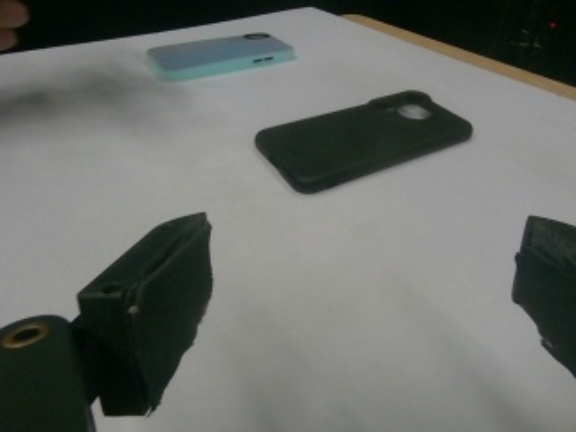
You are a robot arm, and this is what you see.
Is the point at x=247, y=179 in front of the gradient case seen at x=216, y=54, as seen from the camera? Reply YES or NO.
YES
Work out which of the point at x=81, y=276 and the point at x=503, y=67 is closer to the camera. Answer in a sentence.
Measured from the camera, the closer of the point at x=81, y=276 and the point at x=503, y=67 is the point at x=81, y=276.
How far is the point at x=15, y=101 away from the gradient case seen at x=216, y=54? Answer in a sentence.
The distance separating the point at x=15, y=101 and the gradient case seen at x=216, y=54 is roughly 18.6 cm.
